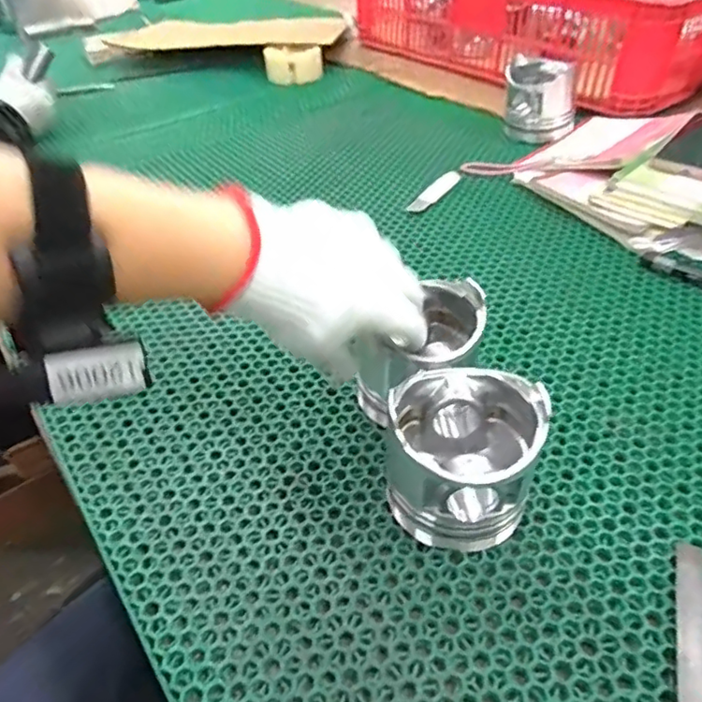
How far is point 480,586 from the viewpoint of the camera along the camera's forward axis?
345mm

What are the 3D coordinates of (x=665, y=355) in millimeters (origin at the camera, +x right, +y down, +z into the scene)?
(259, 4, 489)

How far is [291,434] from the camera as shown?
439 mm

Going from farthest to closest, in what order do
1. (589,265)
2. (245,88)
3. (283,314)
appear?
(245,88) → (589,265) → (283,314)

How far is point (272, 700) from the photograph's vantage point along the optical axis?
11.91 inches

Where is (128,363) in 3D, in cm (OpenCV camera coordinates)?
(-10.3, 0.6, 26.9)

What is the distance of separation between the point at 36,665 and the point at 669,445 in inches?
21.14

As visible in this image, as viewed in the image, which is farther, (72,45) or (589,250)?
(72,45)

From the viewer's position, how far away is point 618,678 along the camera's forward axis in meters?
0.304

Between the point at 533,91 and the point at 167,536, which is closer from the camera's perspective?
the point at 167,536

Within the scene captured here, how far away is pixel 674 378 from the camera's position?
469 mm

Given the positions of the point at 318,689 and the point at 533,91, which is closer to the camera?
the point at 318,689

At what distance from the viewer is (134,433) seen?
17.64 inches

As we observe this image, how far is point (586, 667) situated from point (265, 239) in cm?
27.9

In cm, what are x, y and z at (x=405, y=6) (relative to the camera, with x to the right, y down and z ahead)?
(9.6, -60.9, 107.5)

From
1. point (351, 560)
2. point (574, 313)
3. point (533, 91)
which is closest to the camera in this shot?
point (351, 560)

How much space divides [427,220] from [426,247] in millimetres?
55

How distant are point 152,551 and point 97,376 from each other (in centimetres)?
15.9

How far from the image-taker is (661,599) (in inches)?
13.21

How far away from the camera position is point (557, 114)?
78.7 cm

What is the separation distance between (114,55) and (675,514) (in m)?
1.212

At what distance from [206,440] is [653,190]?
50.7 centimetres

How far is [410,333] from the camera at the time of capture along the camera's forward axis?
14.61 inches
